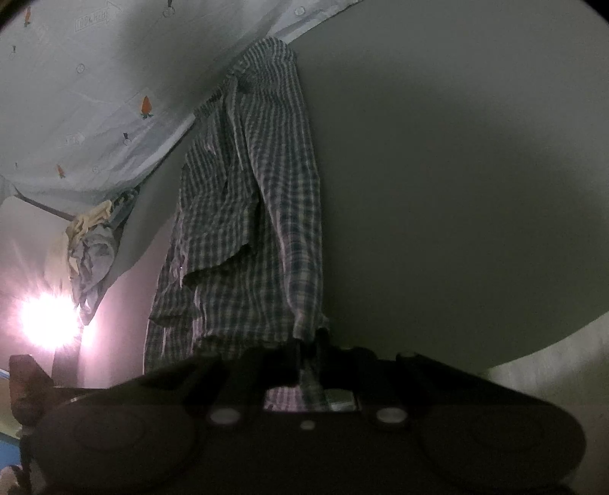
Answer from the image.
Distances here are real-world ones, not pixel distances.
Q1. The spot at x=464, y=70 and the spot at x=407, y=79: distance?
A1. 0.059 meters

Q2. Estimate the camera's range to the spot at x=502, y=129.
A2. 0.143 meters

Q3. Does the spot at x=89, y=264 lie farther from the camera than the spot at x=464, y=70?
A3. yes

